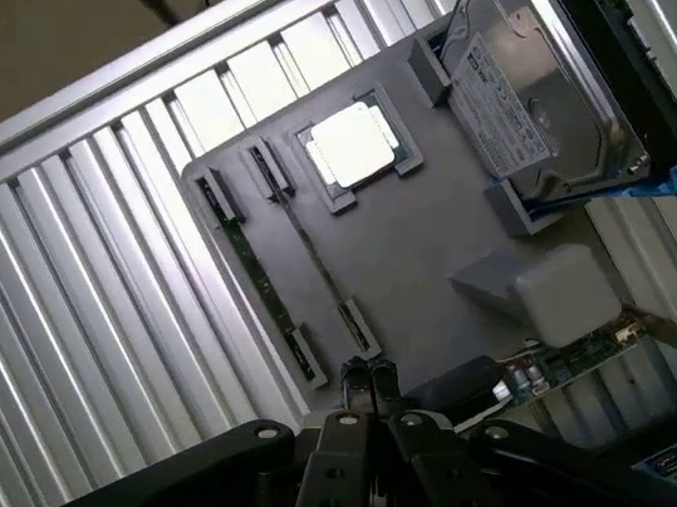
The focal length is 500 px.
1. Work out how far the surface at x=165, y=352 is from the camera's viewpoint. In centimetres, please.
About 32.2 centimetres.
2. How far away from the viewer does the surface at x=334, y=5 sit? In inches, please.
About 12.4 inches.
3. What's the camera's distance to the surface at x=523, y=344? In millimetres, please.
About 300 millimetres.
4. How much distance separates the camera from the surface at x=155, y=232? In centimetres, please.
About 32.1 centimetres.
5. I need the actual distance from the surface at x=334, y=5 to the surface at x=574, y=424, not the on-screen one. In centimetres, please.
About 30.6 centimetres.
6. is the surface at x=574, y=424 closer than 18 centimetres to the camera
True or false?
False.
